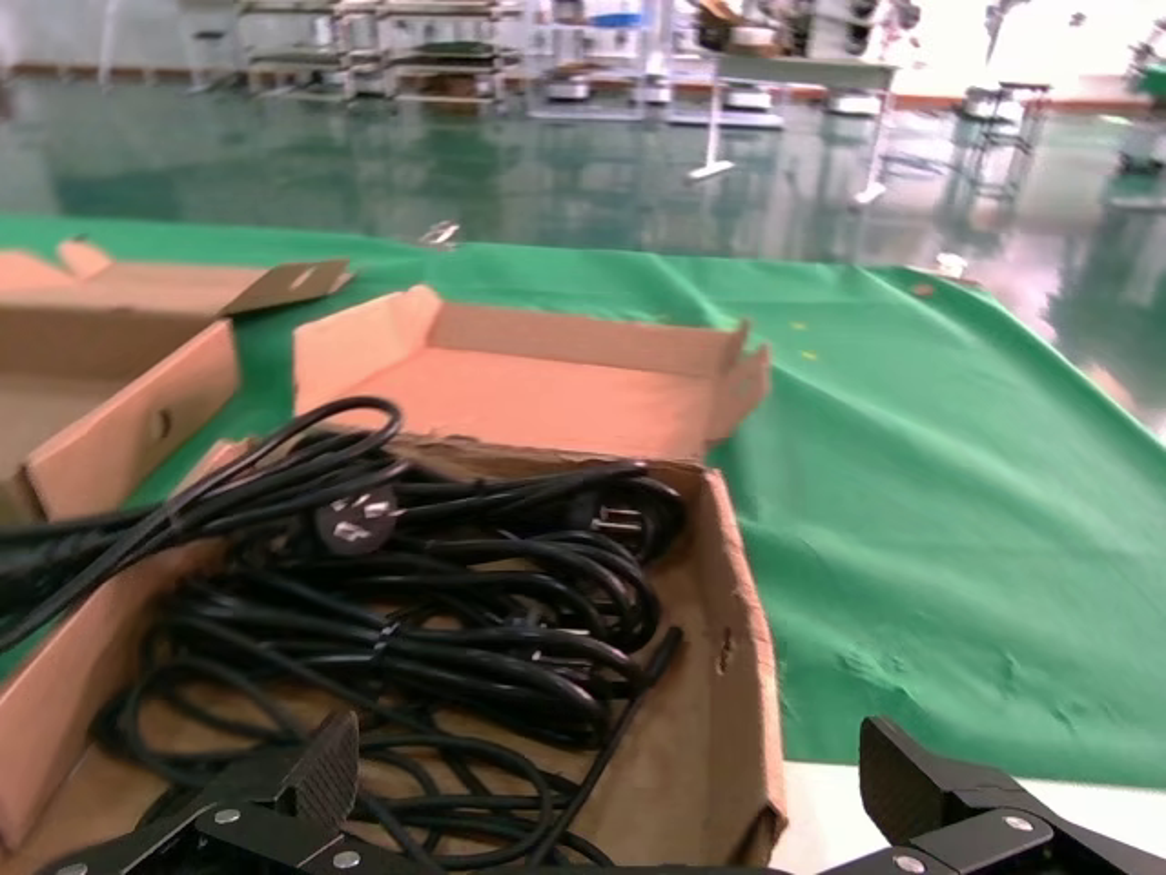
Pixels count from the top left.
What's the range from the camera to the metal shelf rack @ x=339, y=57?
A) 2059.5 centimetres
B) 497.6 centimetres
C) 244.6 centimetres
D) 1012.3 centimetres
B
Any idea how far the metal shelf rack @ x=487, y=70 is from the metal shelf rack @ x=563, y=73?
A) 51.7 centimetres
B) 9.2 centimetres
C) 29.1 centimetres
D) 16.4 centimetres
A
